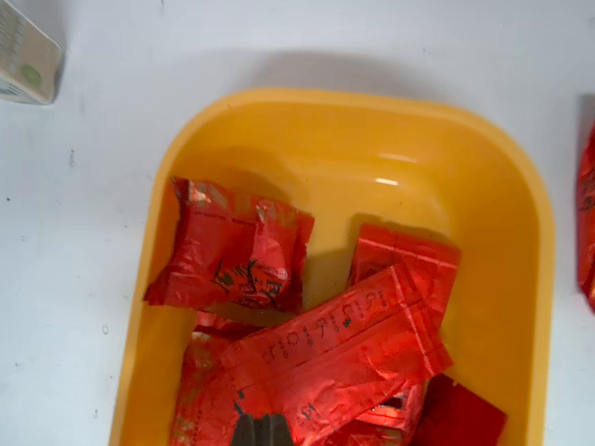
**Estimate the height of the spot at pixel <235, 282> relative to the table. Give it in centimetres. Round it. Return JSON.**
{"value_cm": 4}

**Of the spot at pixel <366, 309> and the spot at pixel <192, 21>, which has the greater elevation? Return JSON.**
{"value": "spot at pixel <366, 309>"}

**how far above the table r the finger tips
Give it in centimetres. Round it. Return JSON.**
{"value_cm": 11}

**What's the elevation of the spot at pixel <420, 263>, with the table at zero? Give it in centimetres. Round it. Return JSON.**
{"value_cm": 2}

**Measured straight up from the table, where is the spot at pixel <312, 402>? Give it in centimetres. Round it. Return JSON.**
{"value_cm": 4}

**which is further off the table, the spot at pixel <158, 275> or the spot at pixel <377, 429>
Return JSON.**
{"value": "spot at pixel <158, 275>"}

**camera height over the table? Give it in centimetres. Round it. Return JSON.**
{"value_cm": 21}

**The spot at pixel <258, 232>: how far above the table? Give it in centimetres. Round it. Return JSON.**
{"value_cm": 4}

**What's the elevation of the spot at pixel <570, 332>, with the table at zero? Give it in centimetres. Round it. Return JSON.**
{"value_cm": 0}

